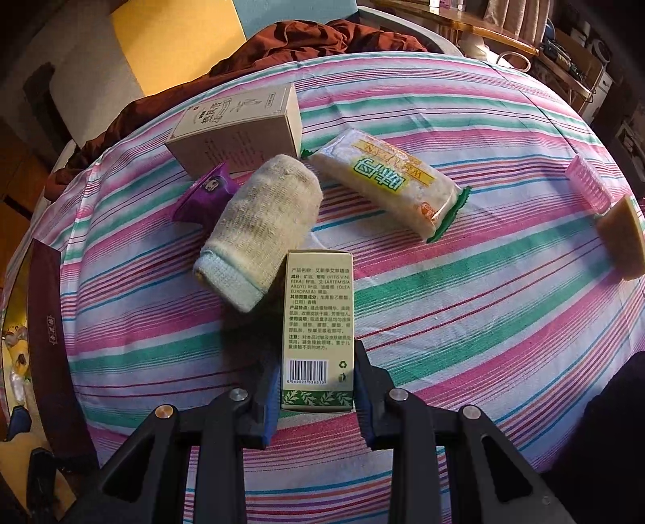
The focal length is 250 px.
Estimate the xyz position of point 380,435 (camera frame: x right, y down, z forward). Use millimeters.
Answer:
(19, 47, 63)

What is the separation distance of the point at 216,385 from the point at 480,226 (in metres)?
0.197

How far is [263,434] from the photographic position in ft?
0.212

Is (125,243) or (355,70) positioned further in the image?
(355,70)

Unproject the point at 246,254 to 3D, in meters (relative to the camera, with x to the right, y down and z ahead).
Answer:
(-0.029, -0.011, 0.099)

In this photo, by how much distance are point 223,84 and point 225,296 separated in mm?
331

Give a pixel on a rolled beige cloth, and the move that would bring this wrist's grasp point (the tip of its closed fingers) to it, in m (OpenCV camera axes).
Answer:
[262, 230], offset (-0.024, -0.058, -0.028)

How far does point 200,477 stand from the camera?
1.64 inches

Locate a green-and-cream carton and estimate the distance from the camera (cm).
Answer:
(318, 315), 10.1 cm

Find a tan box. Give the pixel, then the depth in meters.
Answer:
[238,125], 0.134 meters

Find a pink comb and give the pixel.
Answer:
(586, 188)

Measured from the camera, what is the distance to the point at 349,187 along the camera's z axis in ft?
0.495

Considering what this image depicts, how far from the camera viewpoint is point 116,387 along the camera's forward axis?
0.129 metres

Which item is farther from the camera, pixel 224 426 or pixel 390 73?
pixel 390 73

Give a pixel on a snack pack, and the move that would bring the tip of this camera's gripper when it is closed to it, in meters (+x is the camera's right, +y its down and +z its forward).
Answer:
(387, 181), offset (0.041, -0.095, 0.005)

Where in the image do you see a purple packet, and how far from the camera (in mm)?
[205,198], 135 mm

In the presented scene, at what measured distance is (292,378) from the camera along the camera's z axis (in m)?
0.095

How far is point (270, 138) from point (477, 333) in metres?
0.181

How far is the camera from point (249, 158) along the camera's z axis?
165mm

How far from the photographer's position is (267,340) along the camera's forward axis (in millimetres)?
132

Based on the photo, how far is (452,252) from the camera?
13.6 centimetres

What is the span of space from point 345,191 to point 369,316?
85mm
